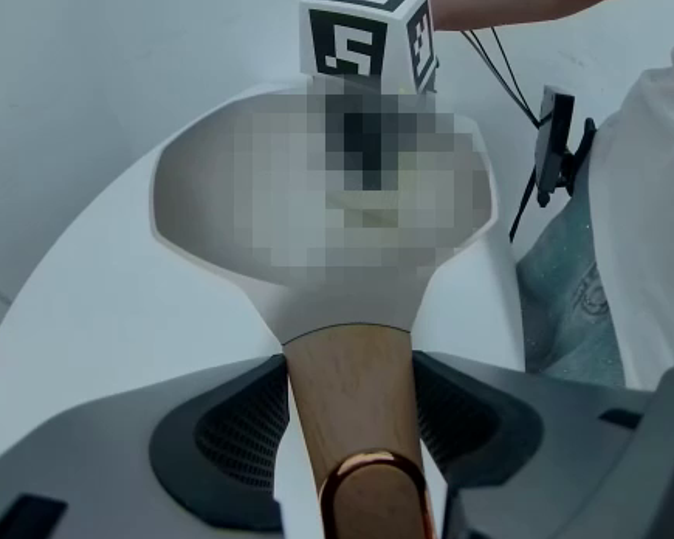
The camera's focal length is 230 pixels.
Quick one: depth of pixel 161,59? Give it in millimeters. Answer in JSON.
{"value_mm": 484}

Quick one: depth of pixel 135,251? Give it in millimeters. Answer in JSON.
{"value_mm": 240}

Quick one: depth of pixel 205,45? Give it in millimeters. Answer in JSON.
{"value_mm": 447}

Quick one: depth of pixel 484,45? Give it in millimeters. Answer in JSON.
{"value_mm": 327}

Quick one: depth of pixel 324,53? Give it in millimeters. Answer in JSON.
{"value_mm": 127}

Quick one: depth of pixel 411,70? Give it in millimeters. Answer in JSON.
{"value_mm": 115}

